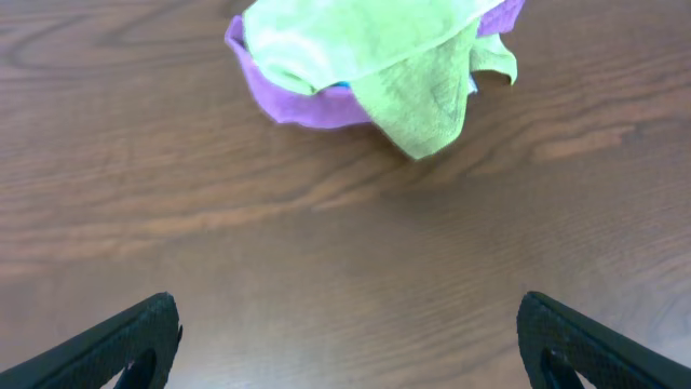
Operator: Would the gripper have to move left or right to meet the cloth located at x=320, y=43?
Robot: Left
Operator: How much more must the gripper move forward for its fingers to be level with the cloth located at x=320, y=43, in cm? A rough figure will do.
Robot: 24 centimetres
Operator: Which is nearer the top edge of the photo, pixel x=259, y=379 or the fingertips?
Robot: The fingertips
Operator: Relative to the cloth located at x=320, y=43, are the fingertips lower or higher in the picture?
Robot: Lower
